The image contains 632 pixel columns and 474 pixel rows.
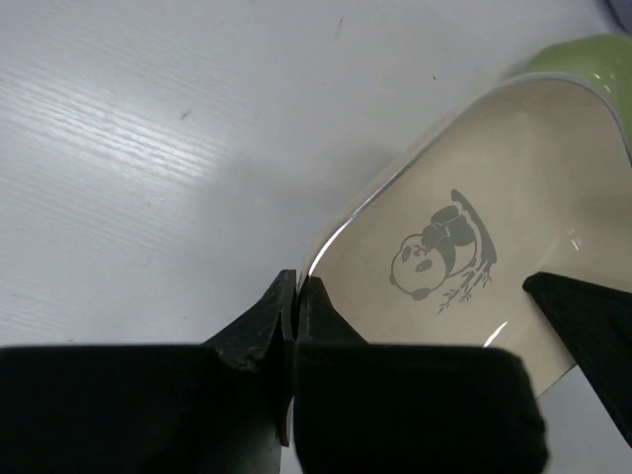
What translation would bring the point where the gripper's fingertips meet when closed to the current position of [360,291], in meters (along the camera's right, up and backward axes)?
(0.026, -0.006, -0.025)

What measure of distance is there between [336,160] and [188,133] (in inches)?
4.46

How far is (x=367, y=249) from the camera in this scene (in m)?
0.17

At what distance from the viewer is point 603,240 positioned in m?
0.18

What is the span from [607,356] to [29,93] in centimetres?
36.0

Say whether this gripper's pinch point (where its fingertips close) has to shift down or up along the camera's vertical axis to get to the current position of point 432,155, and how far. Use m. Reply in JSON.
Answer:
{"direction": "up", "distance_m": 0.052}

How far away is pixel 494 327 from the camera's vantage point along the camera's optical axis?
7.88 inches

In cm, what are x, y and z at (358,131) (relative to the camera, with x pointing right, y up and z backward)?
(3.4, 8.7, -31.1)

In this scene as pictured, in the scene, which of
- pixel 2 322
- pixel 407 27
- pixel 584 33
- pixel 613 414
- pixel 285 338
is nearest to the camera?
pixel 285 338

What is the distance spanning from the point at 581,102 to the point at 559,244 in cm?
6.9

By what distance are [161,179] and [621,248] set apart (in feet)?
0.91

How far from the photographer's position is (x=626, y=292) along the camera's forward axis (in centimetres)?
17.3

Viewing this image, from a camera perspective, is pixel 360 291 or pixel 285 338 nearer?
pixel 285 338

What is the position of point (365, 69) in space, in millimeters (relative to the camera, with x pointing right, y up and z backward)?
(39, 135, -306)

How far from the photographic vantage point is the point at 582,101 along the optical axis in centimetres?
15.5

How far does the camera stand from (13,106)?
250 mm

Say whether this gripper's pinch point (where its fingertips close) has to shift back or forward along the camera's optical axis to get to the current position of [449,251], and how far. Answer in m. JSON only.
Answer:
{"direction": "forward", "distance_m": 0.032}

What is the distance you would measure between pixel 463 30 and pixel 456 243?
0.769 feet

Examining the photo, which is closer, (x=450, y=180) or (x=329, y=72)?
(x=450, y=180)

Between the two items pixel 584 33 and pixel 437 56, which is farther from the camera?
pixel 584 33

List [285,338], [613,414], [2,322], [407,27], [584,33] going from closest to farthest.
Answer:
[285,338]
[613,414]
[2,322]
[407,27]
[584,33]

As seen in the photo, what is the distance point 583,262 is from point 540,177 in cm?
4.9

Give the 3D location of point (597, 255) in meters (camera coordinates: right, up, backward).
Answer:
(0.136, -0.007, -0.185)

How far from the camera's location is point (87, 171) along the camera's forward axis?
10.48 inches

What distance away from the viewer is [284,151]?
0.978ft

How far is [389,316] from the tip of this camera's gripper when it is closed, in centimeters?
5.6

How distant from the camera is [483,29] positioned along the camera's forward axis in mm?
327
